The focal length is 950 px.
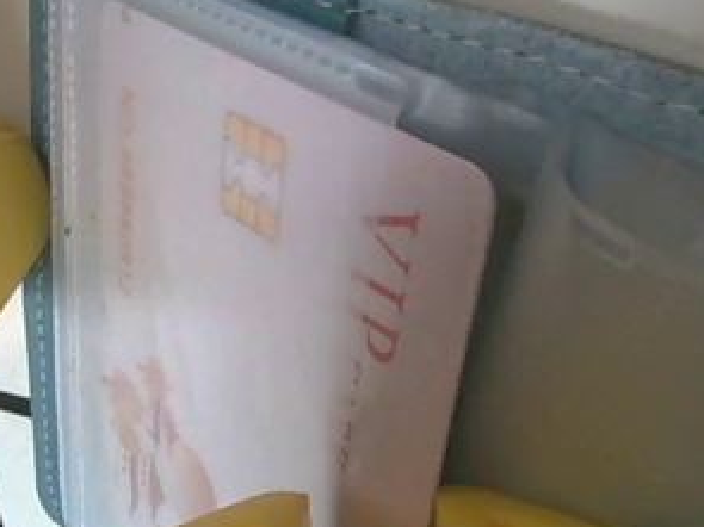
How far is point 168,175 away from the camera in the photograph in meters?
0.107

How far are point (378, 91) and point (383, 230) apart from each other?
13 mm

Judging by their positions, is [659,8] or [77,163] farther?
[77,163]

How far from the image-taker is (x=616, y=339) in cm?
7.9

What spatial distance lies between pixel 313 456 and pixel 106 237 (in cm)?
4.1

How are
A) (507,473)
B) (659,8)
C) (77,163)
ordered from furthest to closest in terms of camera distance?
(77,163) > (507,473) > (659,8)

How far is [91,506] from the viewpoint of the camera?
0.148 m

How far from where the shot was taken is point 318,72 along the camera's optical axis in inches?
3.48

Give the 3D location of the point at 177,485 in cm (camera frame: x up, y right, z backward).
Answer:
(-2.9, -2.3, -12.5)

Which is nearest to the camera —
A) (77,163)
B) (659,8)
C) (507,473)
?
(659,8)

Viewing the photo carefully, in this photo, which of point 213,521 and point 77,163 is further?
point 77,163

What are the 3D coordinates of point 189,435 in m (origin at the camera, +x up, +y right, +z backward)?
(-0.021, -0.020, -0.119)

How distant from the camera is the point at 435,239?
82mm

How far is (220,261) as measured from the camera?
105 millimetres

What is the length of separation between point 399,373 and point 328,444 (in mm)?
15

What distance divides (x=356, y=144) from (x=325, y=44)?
0.034 feet

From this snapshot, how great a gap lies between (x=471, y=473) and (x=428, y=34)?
43mm

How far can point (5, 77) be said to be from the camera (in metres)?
0.138

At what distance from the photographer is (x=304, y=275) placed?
9.5 cm

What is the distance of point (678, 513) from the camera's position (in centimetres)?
8.0

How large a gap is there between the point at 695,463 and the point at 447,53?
0.040 meters

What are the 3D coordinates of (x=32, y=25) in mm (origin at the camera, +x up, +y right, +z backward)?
(32, -43, -126)
